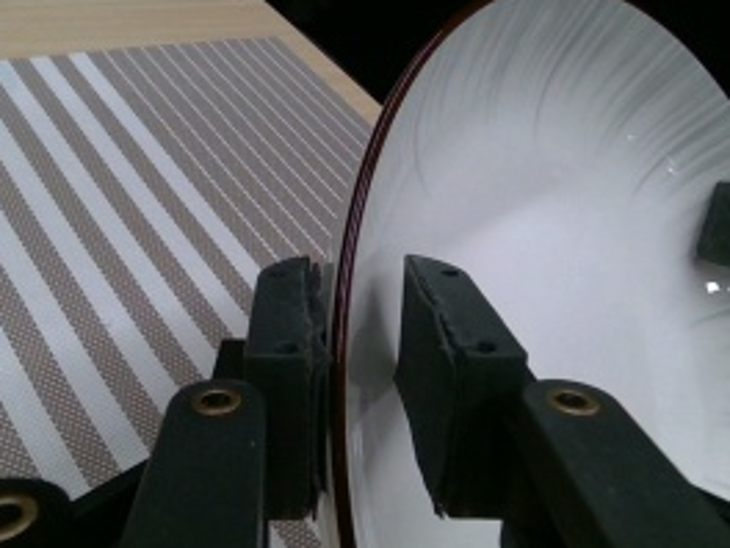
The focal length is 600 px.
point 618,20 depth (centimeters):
16.0
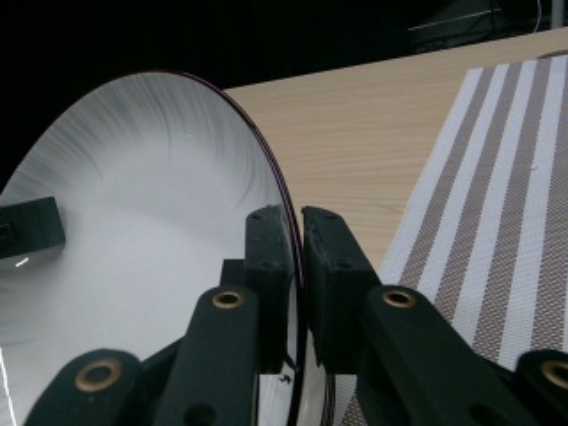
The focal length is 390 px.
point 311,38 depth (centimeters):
166.4
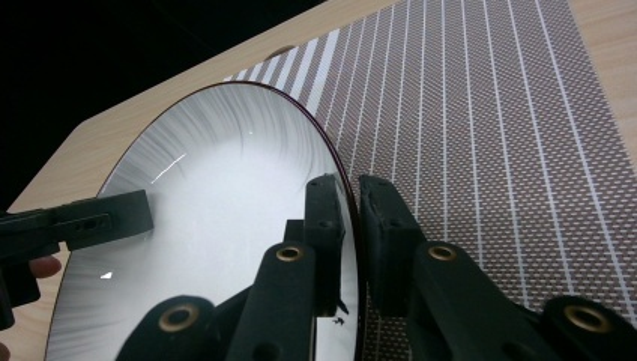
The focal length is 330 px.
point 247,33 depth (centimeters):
162.2
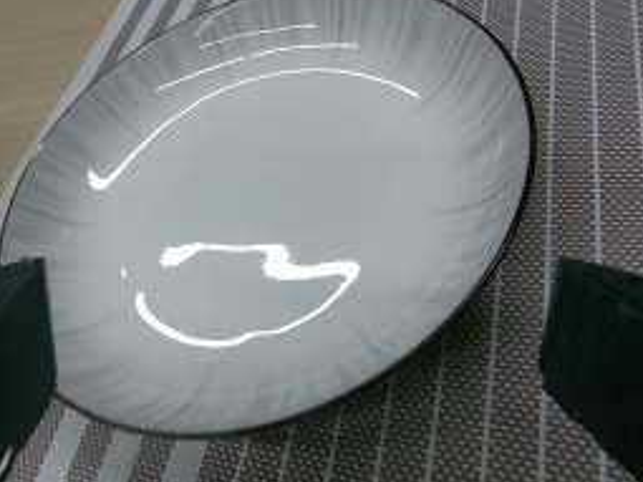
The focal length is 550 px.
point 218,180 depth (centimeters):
22.0
